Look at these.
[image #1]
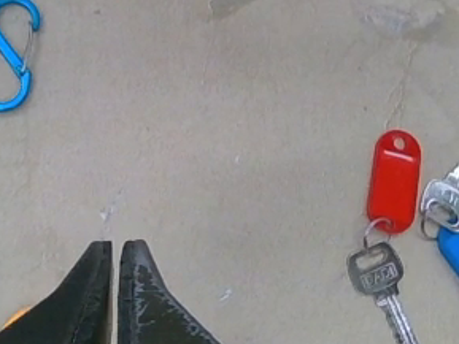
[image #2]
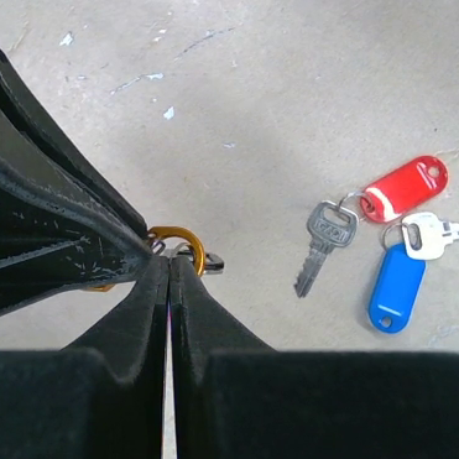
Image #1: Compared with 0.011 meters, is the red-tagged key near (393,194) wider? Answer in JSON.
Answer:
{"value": true}
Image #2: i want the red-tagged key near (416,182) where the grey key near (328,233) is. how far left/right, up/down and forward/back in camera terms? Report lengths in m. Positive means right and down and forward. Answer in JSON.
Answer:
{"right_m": -0.045, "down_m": 0.027, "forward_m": 0.005}
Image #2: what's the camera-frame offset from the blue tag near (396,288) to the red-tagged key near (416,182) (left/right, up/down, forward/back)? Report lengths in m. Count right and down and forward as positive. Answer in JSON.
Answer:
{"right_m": 0.012, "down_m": -0.055, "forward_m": 0.003}
